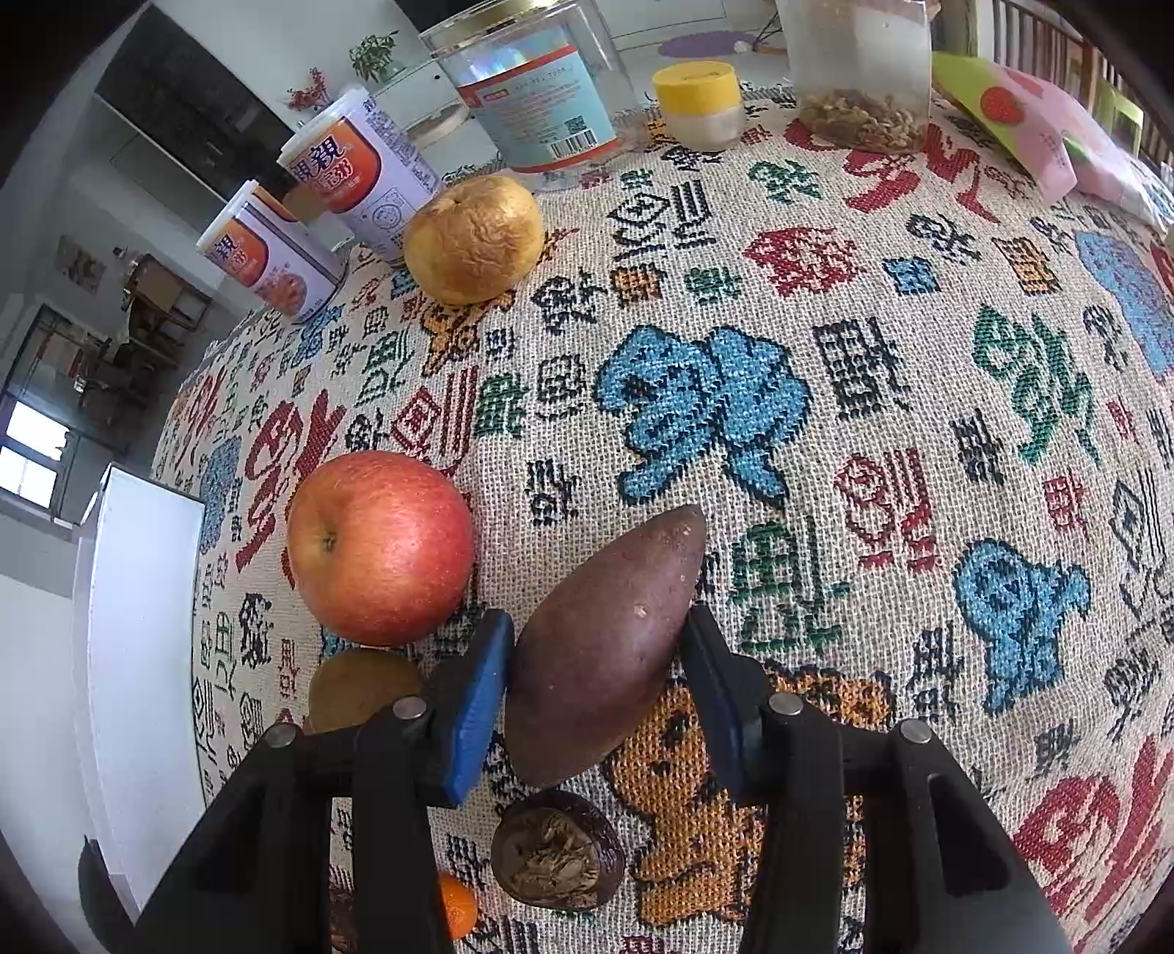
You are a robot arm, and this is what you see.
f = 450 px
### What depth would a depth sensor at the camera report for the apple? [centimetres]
Roughly 12.0 cm.

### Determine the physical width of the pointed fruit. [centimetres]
Roughly 4.0 cm.

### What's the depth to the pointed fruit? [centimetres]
Roughly 10.5 cm.

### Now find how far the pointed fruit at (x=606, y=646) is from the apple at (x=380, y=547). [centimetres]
Roughly 7.0 cm.

